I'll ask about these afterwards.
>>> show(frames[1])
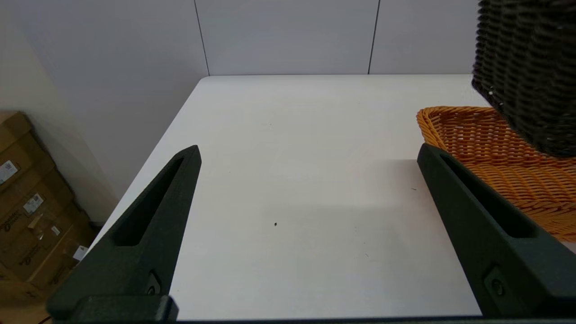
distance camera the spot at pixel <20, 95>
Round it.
roughly 32 inches
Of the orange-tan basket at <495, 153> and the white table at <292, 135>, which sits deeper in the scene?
the white table
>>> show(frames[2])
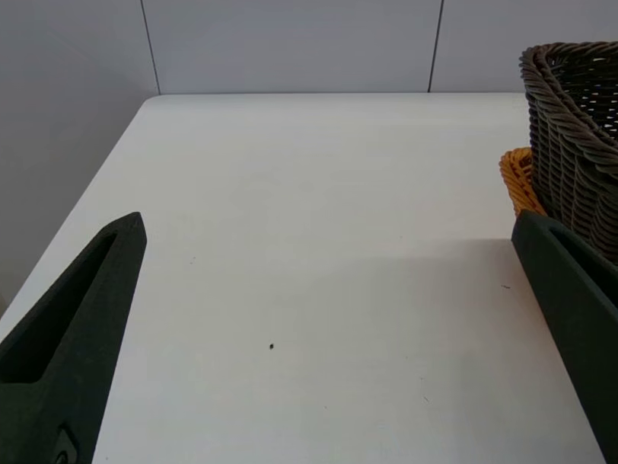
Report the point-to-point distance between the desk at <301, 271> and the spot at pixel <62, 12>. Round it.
roughly 20 inches
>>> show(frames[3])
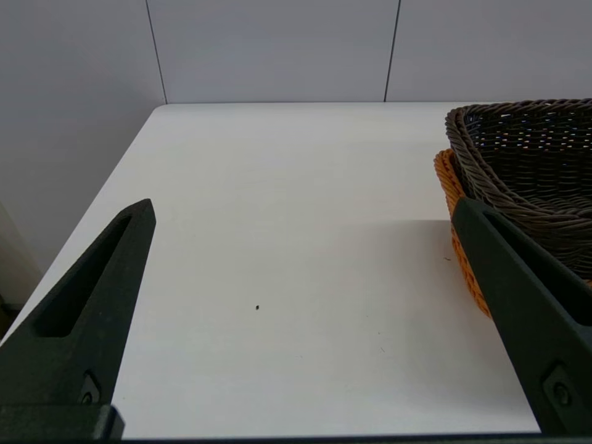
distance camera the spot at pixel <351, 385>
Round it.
roughly 12 inches
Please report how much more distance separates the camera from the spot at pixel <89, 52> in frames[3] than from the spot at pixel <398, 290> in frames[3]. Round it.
roughly 11 inches
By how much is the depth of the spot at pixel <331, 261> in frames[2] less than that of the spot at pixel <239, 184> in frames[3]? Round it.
3 inches
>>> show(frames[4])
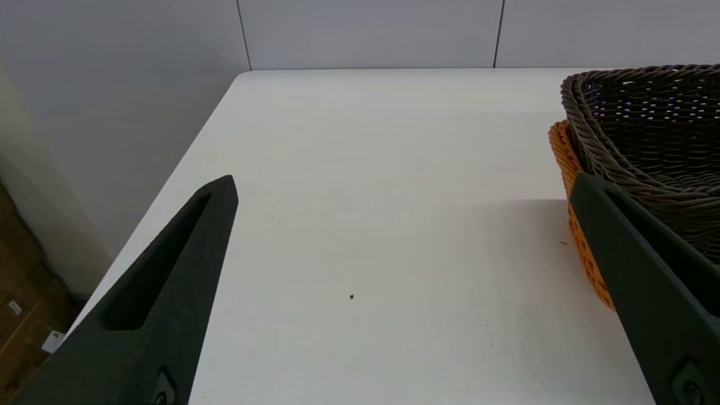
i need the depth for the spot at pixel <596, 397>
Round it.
roughly 11 inches
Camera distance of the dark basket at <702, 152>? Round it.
roughly 16 inches
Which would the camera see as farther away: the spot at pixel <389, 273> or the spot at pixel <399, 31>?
the spot at pixel <399, 31>
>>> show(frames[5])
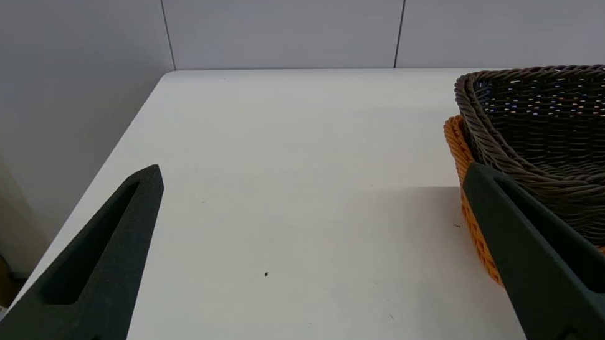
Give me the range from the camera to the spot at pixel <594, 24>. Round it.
roughly 27 inches
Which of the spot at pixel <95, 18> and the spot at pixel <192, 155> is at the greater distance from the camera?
the spot at pixel <95, 18>
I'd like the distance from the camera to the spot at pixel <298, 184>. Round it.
roughly 18 inches
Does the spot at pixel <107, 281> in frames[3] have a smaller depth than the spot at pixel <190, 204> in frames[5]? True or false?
true
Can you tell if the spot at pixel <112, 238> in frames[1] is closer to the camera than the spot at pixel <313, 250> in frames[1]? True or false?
true
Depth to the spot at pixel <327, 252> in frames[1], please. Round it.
roughly 13 inches
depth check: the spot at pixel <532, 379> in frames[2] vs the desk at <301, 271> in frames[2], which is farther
the desk at <301, 271> in frames[2]
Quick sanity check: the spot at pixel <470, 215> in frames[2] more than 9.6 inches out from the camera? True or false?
true
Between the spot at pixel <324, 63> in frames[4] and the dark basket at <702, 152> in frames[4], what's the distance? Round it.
roughly 21 inches
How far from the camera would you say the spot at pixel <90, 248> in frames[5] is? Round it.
roughly 3 inches
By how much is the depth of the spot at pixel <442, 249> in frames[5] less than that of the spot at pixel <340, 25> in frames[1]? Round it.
10 inches
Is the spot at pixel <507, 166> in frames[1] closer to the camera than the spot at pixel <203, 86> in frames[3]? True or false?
true
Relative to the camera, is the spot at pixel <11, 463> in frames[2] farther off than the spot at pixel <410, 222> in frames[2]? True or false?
false
